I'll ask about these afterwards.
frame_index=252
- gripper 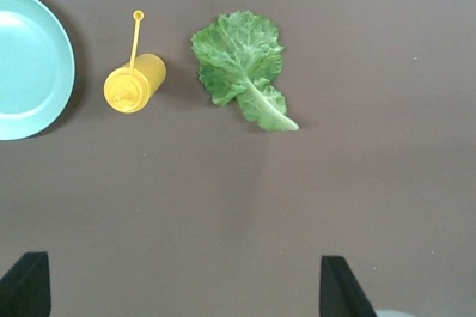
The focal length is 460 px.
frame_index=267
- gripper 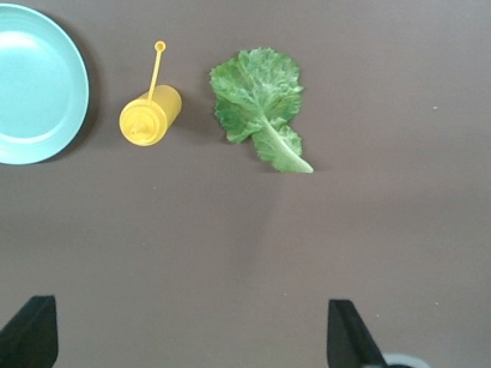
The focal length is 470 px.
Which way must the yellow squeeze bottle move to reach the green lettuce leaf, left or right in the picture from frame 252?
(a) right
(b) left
a
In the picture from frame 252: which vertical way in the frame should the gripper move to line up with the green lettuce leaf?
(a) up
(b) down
a
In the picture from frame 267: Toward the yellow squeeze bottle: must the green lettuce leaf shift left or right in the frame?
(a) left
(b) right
a
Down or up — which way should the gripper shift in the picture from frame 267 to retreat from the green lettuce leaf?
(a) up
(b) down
b
